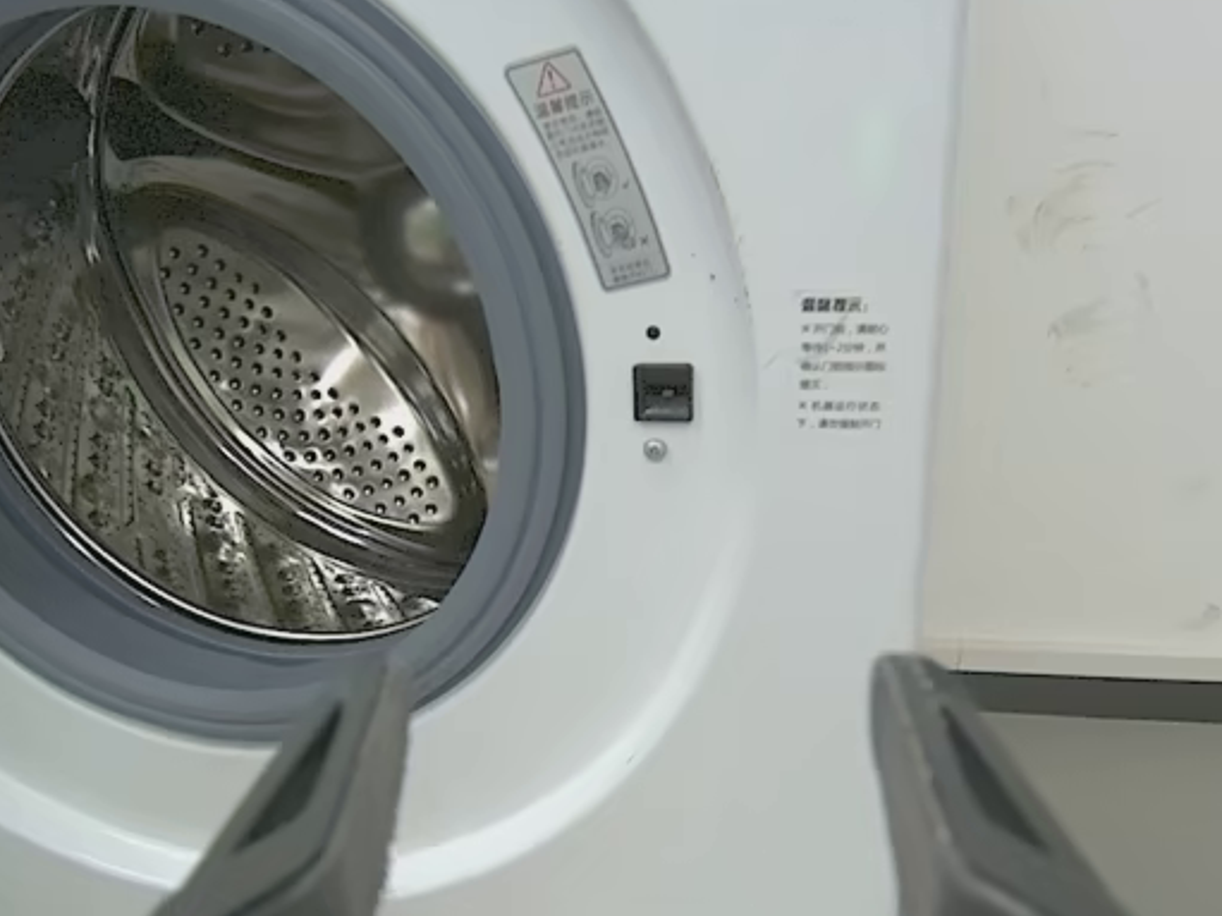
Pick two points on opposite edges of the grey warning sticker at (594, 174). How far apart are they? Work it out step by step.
Real span ≈ 8.3 cm
Endpoints: (540, 55), (644, 284)
Span in pixels = √((644 - 540)² + (284 - 55)²) = 252 px
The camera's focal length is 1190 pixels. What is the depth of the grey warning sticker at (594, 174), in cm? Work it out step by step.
Distance from the camera = focal length × real span / span in pixels = 1190 × 8.3 / 252 = 39.2 cm
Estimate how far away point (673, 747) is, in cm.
49.7
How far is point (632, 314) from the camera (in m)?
0.438
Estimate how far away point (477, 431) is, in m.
0.848
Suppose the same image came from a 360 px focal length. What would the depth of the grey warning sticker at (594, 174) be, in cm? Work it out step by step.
Distance from the camera = focal length × real span / span in pixels = 360 × 8.3 / 252 = 11.9 cm
